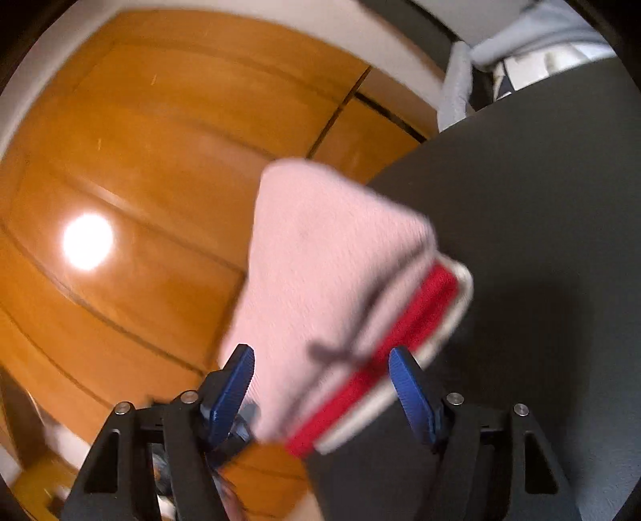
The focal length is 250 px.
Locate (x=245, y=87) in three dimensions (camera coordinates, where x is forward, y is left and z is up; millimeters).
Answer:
(716, 291, 761)

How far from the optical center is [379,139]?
0.90 m

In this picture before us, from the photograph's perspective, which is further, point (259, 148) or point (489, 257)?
point (259, 148)

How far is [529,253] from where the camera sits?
143 mm

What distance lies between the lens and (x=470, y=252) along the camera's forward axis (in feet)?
0.69

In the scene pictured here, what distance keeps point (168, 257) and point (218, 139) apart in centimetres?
43.9

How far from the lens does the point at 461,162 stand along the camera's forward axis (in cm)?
27.5

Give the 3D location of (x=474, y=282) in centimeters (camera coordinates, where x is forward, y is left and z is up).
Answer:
(19.0, -13.9, -0.1)

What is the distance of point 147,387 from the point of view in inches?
26.12

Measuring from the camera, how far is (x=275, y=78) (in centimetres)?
75.0

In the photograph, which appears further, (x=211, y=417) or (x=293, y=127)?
(x=293, y=127)

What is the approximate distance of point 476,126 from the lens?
0.855 feet

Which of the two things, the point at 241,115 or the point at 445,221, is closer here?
the point at 445,221

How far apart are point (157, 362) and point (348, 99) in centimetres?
126.9

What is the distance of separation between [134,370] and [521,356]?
98.8 cm

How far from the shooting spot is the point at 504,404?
11.4cm

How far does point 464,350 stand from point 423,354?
0.124 ft
